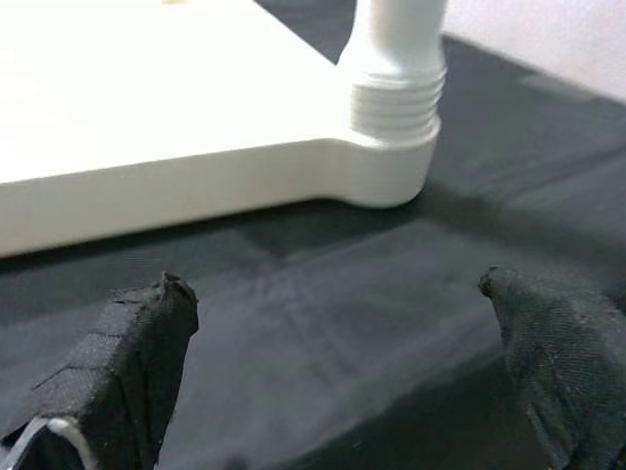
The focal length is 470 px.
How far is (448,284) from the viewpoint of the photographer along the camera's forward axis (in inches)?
8.08

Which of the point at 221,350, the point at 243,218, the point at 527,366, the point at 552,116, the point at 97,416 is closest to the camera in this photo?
the point at 97,416

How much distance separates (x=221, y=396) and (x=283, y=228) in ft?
0.327

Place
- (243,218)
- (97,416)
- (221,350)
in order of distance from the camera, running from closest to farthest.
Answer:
(97,416) → (221,350) → (243,218)

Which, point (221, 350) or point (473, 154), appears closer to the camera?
point (221, 350)

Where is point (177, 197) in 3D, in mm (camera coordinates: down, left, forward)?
(-18, 67, 227)

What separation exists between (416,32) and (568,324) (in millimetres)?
165

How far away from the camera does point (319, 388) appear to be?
0.527 feet

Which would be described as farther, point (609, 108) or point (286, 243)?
point (609, 108)

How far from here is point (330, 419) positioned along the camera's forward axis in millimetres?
151

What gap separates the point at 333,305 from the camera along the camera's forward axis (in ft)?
0.633

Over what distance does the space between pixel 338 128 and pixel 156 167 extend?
9.2 cm

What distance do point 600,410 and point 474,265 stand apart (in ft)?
0.504

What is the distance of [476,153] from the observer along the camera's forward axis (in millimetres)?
312

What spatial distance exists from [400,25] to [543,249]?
127mm

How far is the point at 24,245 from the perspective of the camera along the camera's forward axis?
0.211 meters

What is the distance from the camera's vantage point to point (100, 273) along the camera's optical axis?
20.3cm

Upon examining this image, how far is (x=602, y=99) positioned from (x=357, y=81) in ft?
0.988

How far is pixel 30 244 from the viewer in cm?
21.2

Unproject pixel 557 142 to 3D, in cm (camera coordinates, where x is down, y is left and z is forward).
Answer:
(-6.6, -17.5, 33.2)

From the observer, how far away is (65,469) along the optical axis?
0.059 m

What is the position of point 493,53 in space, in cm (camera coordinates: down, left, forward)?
(-19.8, -19.6, 50.9)

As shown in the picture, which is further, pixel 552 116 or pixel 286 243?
pixel 552 116
